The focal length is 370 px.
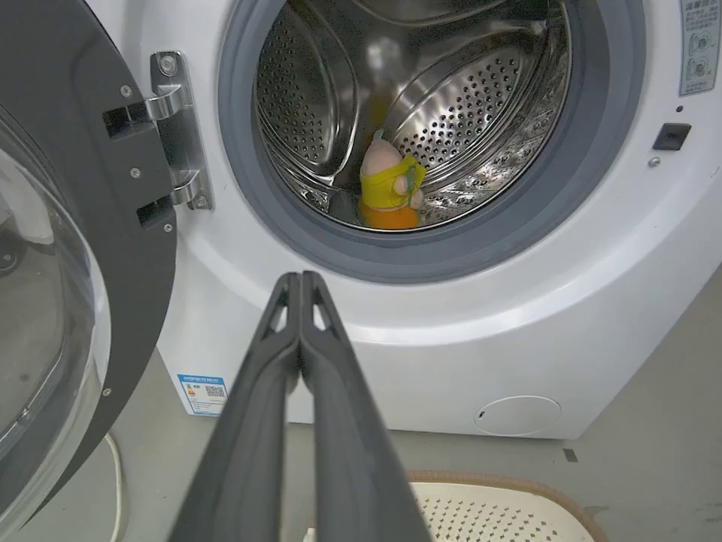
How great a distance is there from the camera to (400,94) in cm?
65.9

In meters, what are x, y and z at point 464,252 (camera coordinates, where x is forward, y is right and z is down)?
(0.403, 0.106, -0.019)

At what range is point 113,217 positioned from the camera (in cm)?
24.9

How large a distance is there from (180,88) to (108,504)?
580mm

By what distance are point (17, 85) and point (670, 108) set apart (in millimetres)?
456

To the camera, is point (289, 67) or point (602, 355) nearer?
point (602, 355)

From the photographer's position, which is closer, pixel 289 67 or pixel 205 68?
pixel 205 68

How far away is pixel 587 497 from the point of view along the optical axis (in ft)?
1.85

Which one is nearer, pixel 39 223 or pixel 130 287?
pixel 39 223

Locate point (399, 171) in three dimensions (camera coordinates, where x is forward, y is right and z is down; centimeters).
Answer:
(55.7, 5.6, -14.9)

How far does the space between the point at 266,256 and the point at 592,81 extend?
1.102 ft

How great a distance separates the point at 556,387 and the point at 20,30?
0.62 m

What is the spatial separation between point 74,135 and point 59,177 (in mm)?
29

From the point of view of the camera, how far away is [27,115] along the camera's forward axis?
181mm

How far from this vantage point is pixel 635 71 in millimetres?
289

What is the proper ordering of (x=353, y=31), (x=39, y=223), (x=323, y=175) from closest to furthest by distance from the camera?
(x=39, y=223) → (x=353, y=31) → (x=323, y=175)

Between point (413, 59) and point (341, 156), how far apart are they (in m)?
0.21

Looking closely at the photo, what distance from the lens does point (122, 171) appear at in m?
0.25

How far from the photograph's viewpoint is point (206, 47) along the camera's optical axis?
0.27 m

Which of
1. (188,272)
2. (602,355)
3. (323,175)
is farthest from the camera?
(323,175)

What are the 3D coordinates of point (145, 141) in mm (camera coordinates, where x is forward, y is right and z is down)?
(254, -163, -98)

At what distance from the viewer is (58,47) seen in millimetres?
184

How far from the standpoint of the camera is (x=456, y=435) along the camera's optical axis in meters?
0.62
